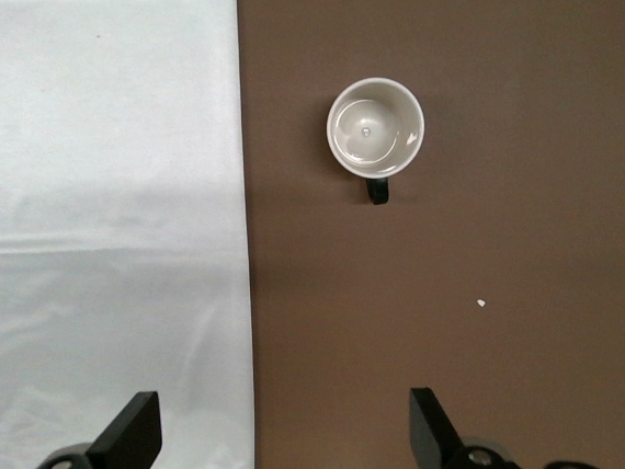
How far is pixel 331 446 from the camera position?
1.899 ft

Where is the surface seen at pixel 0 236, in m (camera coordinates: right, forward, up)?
(-0.393, 0.531, -0.002)

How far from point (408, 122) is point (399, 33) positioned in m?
0.102

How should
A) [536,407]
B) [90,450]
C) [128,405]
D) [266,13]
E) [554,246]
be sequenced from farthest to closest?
[536,407]
[554,246]
[266,13]
[128,405]
[90,450]

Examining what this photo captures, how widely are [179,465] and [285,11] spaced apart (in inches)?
23.88

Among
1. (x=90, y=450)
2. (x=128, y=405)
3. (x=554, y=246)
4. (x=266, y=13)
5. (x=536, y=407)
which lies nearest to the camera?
(x=90, y=450)

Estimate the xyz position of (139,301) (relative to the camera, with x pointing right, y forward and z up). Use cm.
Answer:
(-22.2, 54.4, -8.7)

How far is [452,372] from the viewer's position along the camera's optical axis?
0.553 m

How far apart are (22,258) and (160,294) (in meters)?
0.181

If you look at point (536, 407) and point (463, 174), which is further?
point (536, 407)

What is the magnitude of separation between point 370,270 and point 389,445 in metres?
0.254

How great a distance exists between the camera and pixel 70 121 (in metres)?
0.502

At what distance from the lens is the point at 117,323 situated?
0.550 metres

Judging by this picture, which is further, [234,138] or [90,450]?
[234,138]

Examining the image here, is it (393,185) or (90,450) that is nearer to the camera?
(90,450)

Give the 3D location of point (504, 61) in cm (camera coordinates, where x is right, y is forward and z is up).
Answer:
(21.7, 47.8, 19.5)

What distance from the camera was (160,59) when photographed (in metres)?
0.486

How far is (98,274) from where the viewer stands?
538mm

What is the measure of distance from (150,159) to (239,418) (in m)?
0.359

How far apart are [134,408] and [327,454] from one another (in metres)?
0.519

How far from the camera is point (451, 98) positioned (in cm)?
48.8

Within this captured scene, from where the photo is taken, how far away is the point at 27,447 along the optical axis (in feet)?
1.937

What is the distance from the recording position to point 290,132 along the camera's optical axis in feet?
1.640
